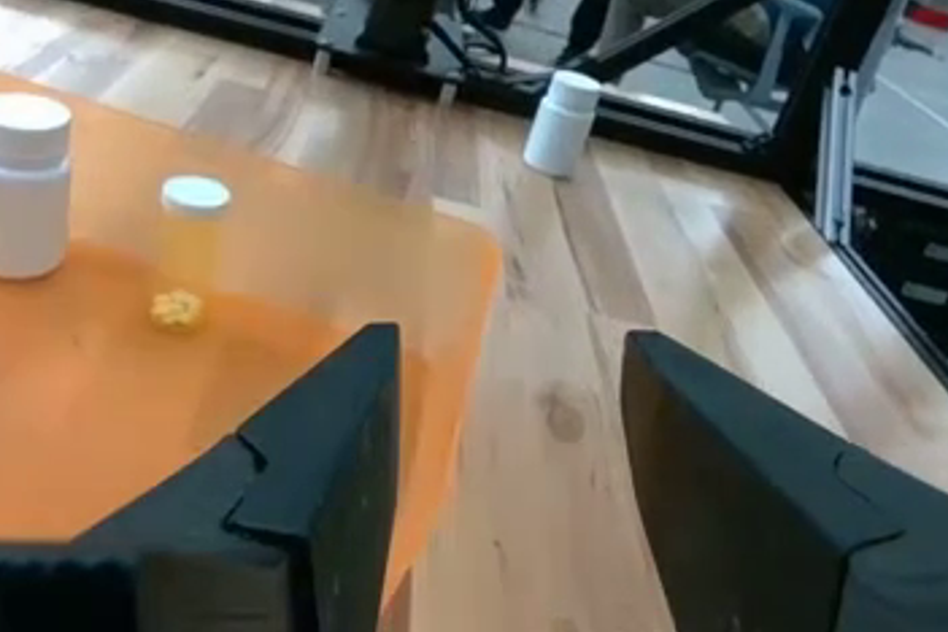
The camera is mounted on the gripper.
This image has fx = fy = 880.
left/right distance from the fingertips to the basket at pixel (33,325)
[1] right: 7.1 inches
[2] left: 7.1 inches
[2]
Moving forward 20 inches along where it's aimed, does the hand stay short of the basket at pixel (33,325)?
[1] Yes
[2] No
[2]
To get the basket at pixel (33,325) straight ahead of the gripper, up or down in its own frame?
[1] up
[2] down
[2]
